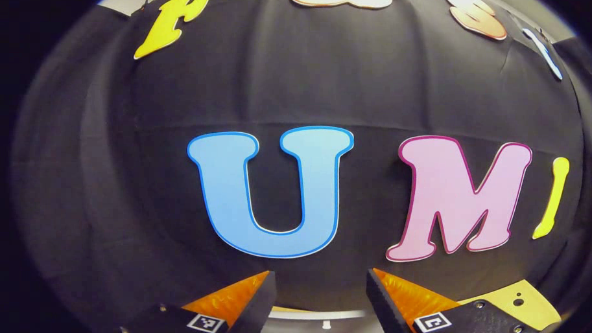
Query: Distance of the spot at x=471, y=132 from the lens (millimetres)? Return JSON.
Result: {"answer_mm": 297}
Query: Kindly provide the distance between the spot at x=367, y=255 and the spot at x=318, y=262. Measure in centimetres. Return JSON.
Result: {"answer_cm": 11.2}
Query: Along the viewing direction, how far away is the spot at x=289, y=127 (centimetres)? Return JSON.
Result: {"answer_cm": 37.4}
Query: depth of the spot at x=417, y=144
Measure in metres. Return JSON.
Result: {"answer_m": 0.332}
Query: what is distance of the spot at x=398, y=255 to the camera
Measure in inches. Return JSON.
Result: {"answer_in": 14.6}
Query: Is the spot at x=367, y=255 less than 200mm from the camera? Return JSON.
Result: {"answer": false}
